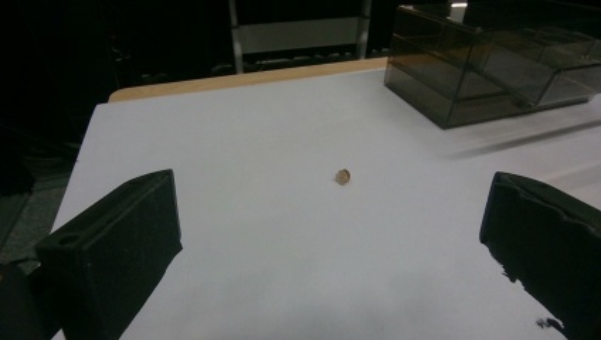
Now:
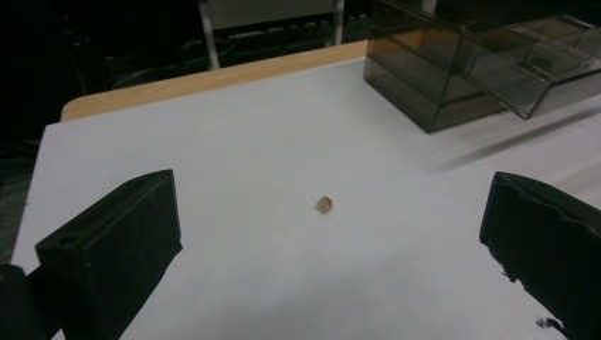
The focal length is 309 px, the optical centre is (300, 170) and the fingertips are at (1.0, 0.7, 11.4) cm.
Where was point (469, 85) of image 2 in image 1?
[482, 81]
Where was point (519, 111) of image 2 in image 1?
[528, 96]
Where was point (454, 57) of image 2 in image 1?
[468, 55]
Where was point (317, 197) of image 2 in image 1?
[337, 170]
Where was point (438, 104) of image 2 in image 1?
[453, 100]
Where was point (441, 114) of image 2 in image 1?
[456, 110]
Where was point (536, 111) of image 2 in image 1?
[544, 96]
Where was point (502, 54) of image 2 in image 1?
[514, 54]
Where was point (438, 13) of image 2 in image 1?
[458, 21]
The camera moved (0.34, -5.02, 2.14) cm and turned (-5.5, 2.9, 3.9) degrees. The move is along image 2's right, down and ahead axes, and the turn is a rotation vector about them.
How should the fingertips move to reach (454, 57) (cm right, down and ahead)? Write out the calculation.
In image 1: (468, 55)
Lens distortion: small
With the camera's turn undone = (468, 55) rotated by (5.5, -2.9, -3.9) degrees = (446, 12)
Parallax in y = 12 − 57 = -45 px
Pixels from centre = 12 − 170 = -158 px
Depth = (focal length × move down − pixels from centre × move ahead) ÷ parallax = (309 × (-5.02) − (-158) × 2.14) ÷ (-45) = (-1551.18 − (-338.12)) ÷ (-45) = -1213.06 ÷ (-45) = 27.0 cm
Right of the camera ≈ 13.6 cm
Down from the camera ≈ -10.0 cm
From the fingertips = (right, down, depth) − fingertips = (13.6, -10.0, 27.0) − (1.0, 0.7, 11.4) = (12.6, -10.7, 15.6) cm
Between the fingers? no
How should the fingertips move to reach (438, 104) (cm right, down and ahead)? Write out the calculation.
In image 1: (453, 100)
Lens distortion: small
With the camera's turn undone = (453, 100) rotated by (5.5, -2.9, -3.9) degrees = (432, 60)
Parallax in y = 60 − 104 = -44 px
Pixels from centre = 60 − 170 = -110 px
Depth = (focal length × move down − pixels from centre × move ahead) ÷ parallax = (309 × (-5.02) − (-110) × 2.14) ÷ (-44) = (-1551.18 − (-235.4)) ÷ (-44) = -1315.78 ÷ (-44) = 29.9 cm
Right of the camera = (x − centre x) × depth ÷ focal length = (438 − 300) × 29.9 ÷ 309 = 13.4 cm
Down from the camera = (y − centre y) × depth ÷ focal length = (104 − 170) × 29.9 ÷ 309 = -6.4 cm
From the fingertips = (right, down, depth) − fingertips = (13.4, -6.4, 29.9) − (1.0, 0.7, 11.4) = (12.4, -7.1, 18.5) cm
Between the fingers? no
